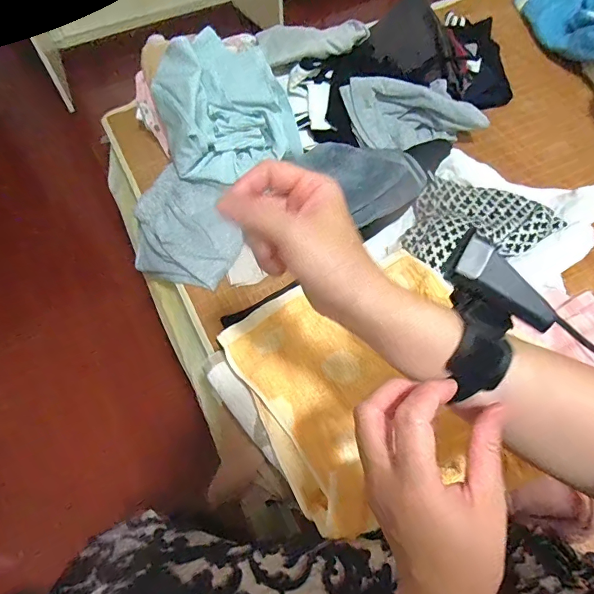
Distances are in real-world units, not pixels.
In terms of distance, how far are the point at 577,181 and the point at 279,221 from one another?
76.4cm

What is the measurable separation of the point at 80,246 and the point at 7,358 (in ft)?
1.729

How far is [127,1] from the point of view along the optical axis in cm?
170.5

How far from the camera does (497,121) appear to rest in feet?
2.798

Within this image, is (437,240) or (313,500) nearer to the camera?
(313,500)

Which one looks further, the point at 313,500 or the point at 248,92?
the point at 248,92

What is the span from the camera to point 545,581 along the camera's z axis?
322 mm

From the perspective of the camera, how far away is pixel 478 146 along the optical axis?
0.831 m

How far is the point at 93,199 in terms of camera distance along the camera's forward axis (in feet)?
5.513

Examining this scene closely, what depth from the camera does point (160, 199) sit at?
2.342 feet

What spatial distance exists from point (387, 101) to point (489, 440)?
2.215 feet

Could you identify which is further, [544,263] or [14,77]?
[14,77]

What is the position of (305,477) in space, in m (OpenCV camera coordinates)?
(0.009, 0.183, 0.426)

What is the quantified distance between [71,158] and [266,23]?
1034 millimetres

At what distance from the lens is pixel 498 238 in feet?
2.033

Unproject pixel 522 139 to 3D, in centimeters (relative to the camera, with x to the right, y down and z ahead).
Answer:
(44.3, -30.9, 82.6)

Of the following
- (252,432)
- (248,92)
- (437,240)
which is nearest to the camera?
(252,432)

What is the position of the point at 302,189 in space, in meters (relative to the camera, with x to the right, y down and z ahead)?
(0.004, -0.071, 0.280)

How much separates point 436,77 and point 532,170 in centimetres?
25.2

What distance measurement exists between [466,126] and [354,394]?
560mm

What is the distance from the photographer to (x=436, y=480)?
23.1cm

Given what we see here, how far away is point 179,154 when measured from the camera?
0.703 m

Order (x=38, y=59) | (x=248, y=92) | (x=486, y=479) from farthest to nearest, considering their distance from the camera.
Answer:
1. (x=38, y=59)
2. (x=248, y=92)
3. (x=486, y=479)
